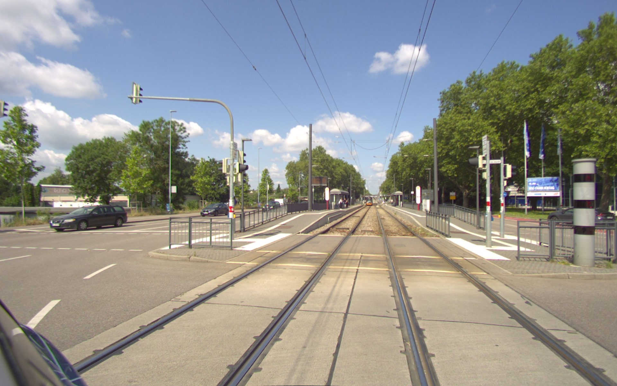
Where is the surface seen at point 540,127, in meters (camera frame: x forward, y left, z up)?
(41.97, -30.95, 8.24)

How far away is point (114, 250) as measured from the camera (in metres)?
10.7

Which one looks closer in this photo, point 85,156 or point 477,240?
point 477,240

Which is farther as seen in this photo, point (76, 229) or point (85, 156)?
point (85, 156)

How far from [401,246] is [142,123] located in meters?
57.5

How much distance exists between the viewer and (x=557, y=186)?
36062mm

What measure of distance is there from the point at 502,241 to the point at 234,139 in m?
11.1

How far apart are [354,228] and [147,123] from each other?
164 feet

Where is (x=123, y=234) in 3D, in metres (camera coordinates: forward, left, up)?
(16.88, 9.49, -2.16)

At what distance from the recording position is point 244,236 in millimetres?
14322

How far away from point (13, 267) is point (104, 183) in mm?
58175

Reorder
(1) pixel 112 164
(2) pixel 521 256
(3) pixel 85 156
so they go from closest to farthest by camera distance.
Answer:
(2) pixel 521 256 < (3) pixel 85 156 < (1) pixel 112 164

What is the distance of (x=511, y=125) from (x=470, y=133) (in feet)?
22.7

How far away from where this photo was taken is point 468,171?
53738 mm

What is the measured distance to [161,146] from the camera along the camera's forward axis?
185ft

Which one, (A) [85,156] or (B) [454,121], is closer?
(B) [454,121]

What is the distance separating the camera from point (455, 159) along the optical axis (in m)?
48.8

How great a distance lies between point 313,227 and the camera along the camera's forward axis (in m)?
19.0

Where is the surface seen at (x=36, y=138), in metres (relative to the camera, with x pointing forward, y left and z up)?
(24.46, 20.35, 3.98)

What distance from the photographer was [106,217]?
21069 mm

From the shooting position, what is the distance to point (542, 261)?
7931 mm

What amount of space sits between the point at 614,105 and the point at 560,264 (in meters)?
34.4

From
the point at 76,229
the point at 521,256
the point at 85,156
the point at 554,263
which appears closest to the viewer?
the point at 554,263
